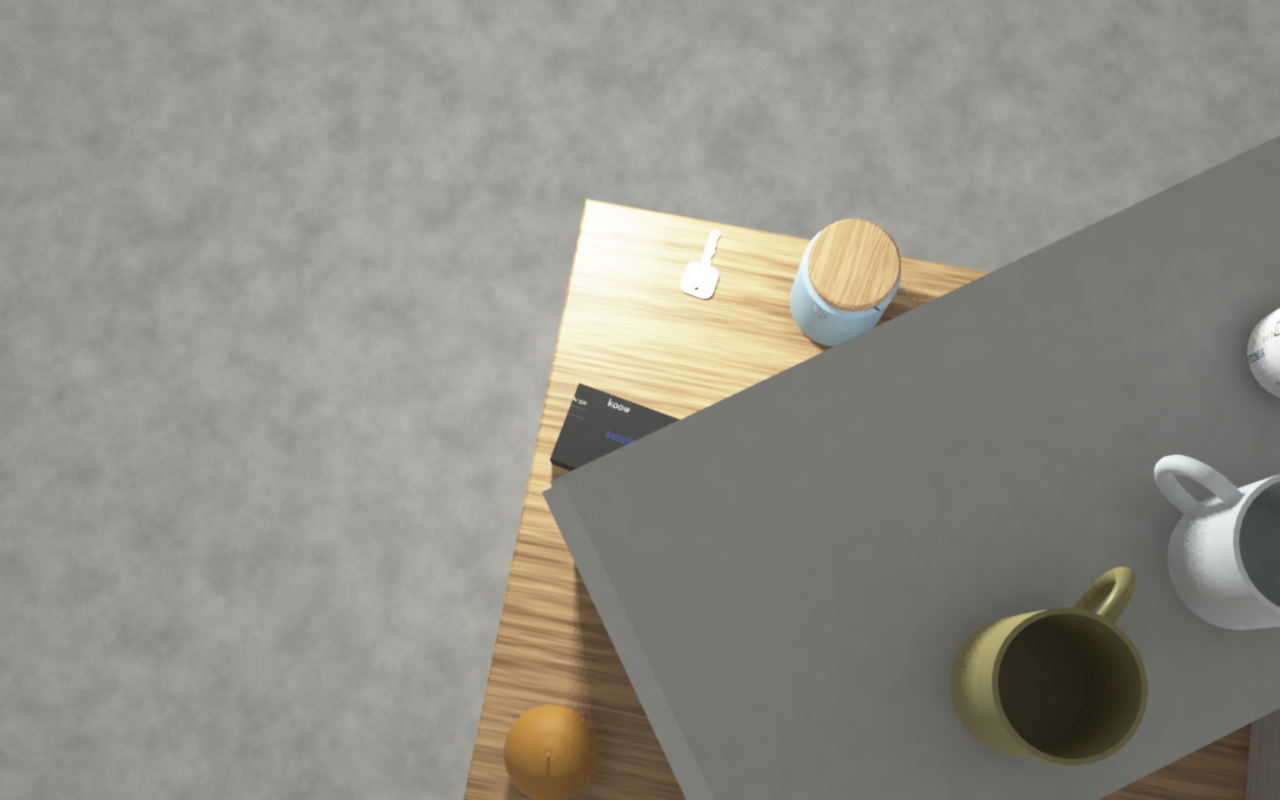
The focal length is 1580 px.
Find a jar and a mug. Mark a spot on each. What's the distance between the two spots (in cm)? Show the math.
Jar: at (845, 281), depth ≈ 119.9 cm
Mug: at (1055, 679), depth ≈ 86.1 cm
Difference across the image ≈ 25.2 cm
Depth difference = 119.9 − 86.1 = 33.8 cm
Total distance = √(difference across the image² + depth difference²) = √(25.2² + 33.8²) = 42.2 cm
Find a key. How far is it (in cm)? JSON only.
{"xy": [702, 273], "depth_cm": 133.1}
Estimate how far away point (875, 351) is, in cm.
89.8
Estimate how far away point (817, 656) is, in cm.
86.7
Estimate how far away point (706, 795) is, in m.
0.85
